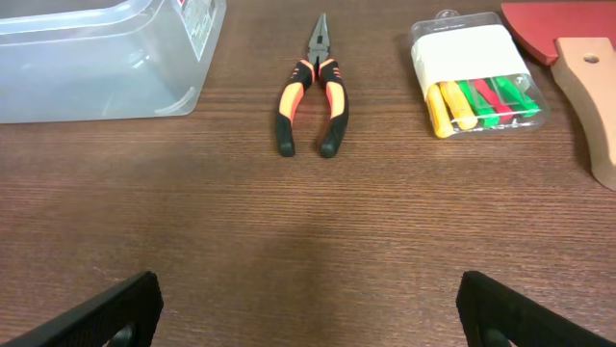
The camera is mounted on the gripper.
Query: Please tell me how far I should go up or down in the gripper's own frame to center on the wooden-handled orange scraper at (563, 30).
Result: up: 7.2 cm
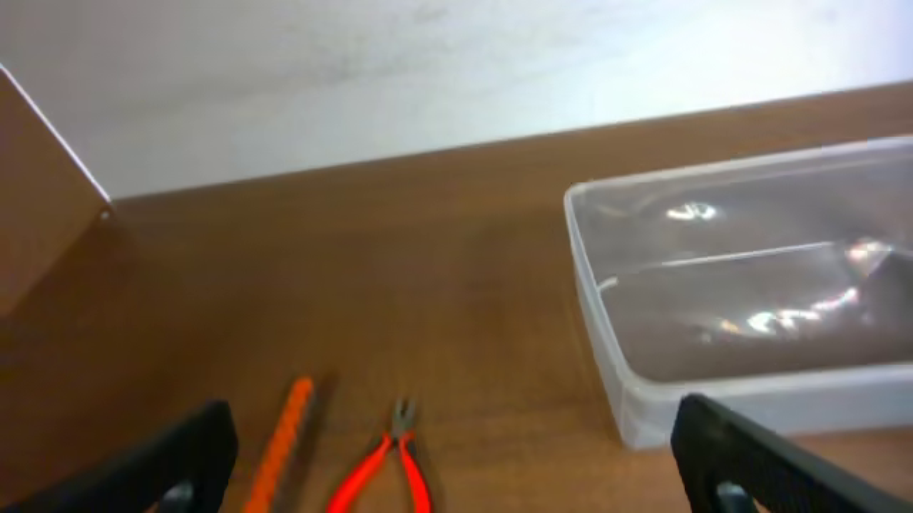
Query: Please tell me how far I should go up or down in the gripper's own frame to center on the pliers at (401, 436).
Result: down: 19.6 cm
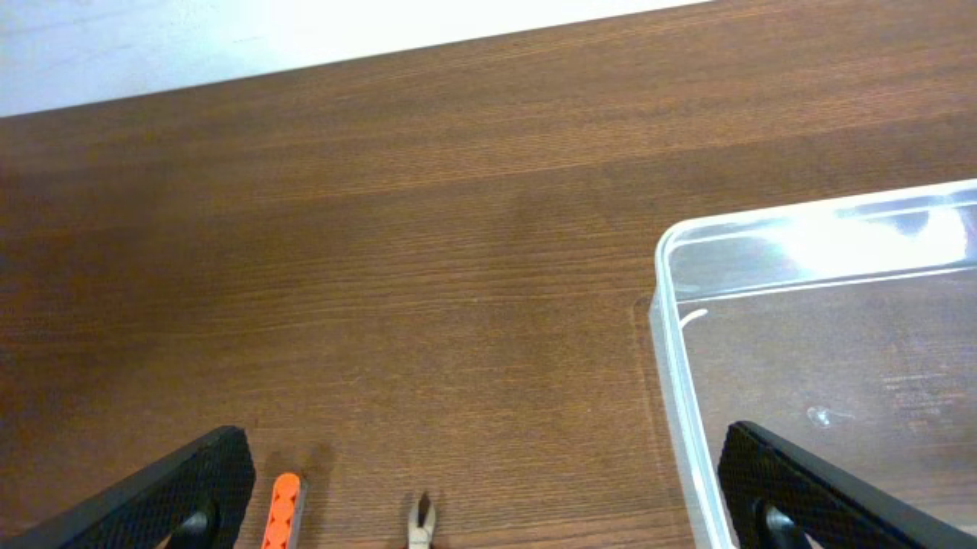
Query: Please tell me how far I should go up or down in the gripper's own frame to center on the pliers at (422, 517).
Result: down: 19.3 cm
